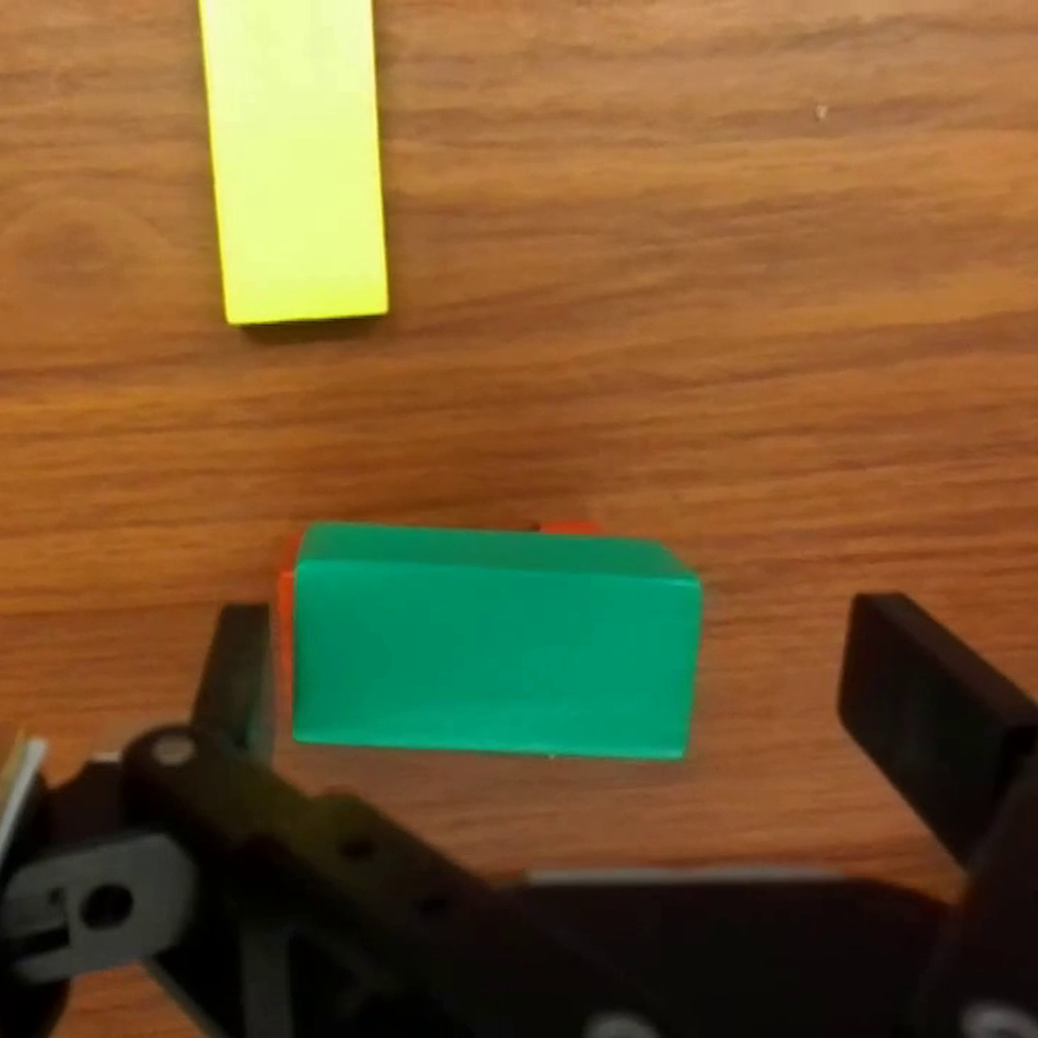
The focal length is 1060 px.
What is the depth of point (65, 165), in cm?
20.2
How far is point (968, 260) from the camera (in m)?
0.202
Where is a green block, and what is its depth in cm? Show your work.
Pixel: (489, 639)
Edges: (294, 631), (695, 651)
Span in pixels = √((695 − 294)² + (651 − 631)²) = 401 px
Actual span ≈ 6.0 cm
Distance from the camera = focal length × actual span ÷ span in pixels = 1060 × 6.0 ÷ 401 = 15.9 cm
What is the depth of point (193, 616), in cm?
22.1
